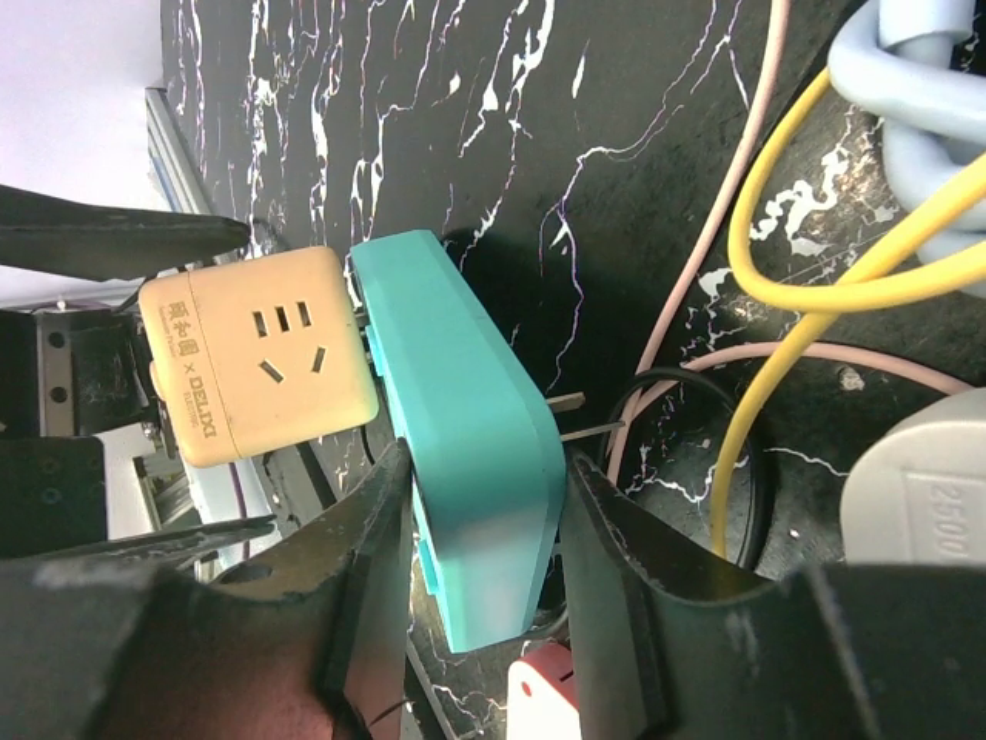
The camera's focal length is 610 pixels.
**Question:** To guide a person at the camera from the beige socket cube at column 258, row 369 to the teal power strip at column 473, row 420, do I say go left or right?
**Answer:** right

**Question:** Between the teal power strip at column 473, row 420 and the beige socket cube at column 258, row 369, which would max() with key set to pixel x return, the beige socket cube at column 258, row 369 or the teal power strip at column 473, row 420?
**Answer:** the teal power strip

